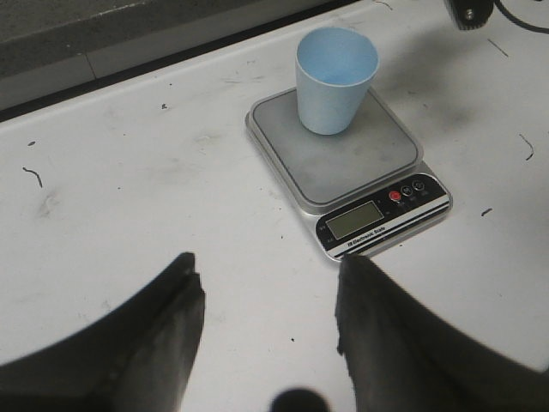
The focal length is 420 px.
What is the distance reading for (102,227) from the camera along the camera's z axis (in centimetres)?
41.3

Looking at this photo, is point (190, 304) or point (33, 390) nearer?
point (33, 390)

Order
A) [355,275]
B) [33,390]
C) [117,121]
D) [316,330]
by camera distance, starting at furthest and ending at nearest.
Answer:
1. [117,121]
2. [316,330]
3. [355,275]
4. [33,390]

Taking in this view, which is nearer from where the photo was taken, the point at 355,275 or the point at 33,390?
the point at 33,390

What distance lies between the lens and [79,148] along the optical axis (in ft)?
1.512

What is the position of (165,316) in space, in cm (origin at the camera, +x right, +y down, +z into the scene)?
(-2.3, 2.7, 8.8)

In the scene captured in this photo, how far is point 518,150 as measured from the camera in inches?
18.89

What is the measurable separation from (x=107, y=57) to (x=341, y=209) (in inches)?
12.64

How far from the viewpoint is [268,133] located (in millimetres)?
434

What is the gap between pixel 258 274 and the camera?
1.290 ft

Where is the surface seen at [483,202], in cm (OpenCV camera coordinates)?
(21.7, 1.6, 44.3)

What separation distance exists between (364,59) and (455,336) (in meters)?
0.351

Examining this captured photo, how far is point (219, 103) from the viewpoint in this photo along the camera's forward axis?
50.3 cm

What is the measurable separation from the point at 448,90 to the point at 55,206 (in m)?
0.467

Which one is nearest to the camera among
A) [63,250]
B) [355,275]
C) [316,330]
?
[355,275]

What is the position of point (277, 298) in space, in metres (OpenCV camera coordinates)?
(0.002, 0.101, 0.382)

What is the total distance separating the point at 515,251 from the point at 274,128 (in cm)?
26.7

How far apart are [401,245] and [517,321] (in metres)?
0.117

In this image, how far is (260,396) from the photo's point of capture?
1.116 feet

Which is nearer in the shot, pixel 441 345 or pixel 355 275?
pixel 441 345

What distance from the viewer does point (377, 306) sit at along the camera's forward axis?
0.302ft

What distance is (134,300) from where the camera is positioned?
0.091 metres

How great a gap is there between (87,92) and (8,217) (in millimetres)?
173
